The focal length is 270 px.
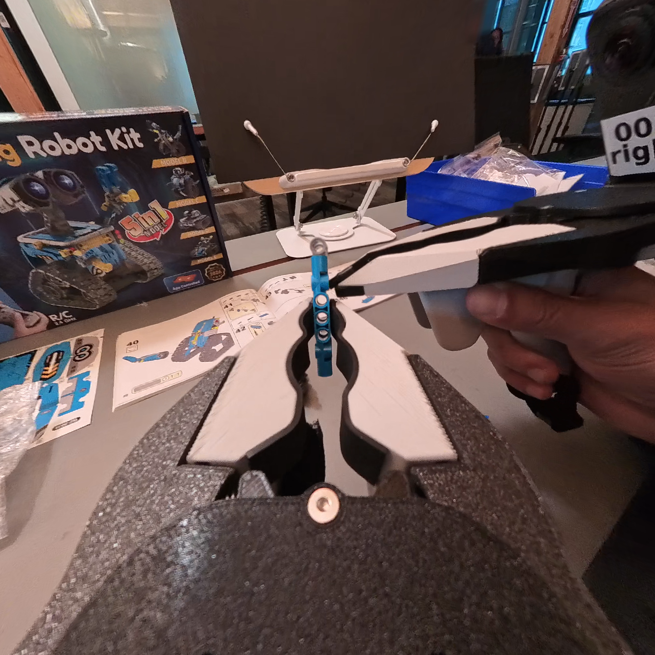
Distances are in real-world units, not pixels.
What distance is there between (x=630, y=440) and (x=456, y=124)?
50.0cm

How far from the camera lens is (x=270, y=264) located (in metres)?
0.50

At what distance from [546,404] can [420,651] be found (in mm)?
181

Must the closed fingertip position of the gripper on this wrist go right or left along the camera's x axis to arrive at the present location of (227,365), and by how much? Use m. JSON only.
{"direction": "left", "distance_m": 0.033}

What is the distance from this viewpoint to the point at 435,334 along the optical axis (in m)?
0.15

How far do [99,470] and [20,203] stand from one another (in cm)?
29.0

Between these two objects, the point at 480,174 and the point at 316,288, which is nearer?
the point at 316,288

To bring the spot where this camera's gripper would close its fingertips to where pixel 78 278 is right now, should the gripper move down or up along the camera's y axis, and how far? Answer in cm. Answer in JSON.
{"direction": "up", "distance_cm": 4.9}

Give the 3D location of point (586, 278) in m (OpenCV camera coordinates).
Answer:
(0.122, -0.023, 0.130)

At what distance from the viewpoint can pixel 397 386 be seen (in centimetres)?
8.3

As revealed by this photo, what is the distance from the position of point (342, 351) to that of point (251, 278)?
15.06 inches

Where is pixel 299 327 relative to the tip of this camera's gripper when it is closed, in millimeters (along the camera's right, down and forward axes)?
(-11, 14, -44)

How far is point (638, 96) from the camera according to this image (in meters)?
0.12

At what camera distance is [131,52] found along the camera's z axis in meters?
2.81

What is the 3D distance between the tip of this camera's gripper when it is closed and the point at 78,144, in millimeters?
337

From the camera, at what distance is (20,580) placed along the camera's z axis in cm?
16.6

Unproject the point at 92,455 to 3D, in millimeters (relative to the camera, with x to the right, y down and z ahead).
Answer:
(-194, 106, 227)

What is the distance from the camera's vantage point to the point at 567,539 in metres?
0.17

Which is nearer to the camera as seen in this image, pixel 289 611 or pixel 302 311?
pixel 289 611

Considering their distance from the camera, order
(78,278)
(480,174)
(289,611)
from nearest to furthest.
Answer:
(289,611)
(78,278)
(480,174)

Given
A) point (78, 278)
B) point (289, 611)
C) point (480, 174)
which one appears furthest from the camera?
point (480, 174)

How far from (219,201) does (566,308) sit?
4.11m

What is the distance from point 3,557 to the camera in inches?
6.92

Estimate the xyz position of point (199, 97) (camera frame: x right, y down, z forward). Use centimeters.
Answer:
(-17.1, -30.7, 36.7)

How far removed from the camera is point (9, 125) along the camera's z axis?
25.5cm

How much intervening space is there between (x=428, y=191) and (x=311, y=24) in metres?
0.33

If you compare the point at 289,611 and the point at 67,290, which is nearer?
the point at 289,611
